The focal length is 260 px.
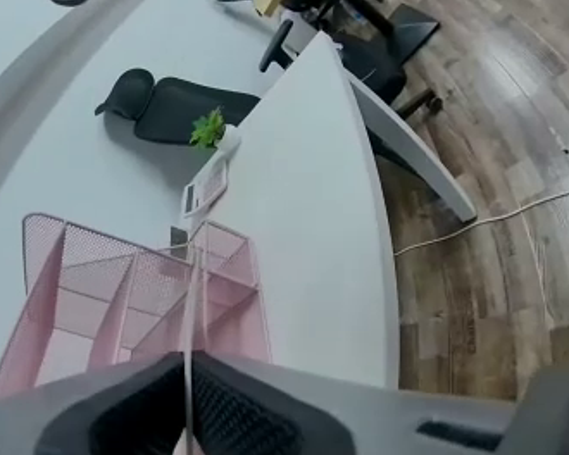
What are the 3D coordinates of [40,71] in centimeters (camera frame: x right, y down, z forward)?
(-89.9, -65.5, 62.4)

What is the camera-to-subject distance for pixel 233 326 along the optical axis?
329 millimetres

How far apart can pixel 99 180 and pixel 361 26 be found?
1943 mm

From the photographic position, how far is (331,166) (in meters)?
0.33

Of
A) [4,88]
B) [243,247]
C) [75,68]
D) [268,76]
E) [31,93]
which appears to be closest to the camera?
[243,247]

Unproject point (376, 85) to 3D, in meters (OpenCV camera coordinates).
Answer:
(0.283, -0.392, 0.727)

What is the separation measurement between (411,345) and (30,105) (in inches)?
63.95

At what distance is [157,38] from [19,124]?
95.2cm

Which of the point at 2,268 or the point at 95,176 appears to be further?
the point at 95,176

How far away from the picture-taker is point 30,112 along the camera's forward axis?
570 mm

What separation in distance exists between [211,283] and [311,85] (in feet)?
1.16

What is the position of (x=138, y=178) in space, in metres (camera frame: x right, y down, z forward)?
(-0.499, -0.179, 0.805)

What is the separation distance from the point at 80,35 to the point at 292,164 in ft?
4.30

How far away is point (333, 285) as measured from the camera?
10.69 inches

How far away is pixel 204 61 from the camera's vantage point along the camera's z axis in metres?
1.30

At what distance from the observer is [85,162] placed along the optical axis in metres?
0.68

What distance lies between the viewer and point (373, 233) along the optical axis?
261mm

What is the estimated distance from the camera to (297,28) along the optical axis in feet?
6.22

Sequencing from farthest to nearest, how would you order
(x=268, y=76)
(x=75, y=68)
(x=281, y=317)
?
(x=268, y=76), (x=75, y=68), (x=281, y=317)

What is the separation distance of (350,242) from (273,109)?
1.118 ft

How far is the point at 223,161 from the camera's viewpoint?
596 mm

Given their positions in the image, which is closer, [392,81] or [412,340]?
[392,81]

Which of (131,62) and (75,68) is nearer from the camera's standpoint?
(75,68)
